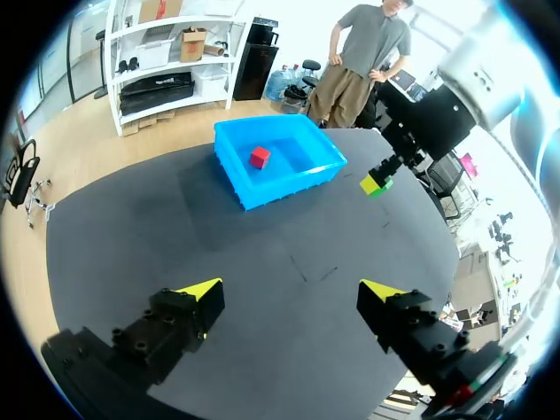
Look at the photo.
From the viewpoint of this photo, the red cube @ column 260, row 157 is 34 centimeters away.
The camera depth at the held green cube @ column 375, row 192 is 24 centimeters.
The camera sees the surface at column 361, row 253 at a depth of 34 centimeters.
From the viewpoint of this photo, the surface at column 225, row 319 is 22 centimeters away.
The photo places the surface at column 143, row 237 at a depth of 24 centimeters.
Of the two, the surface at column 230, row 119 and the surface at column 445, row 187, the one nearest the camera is the surface at column 445, row 187.
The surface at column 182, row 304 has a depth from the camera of 7 centimeters.
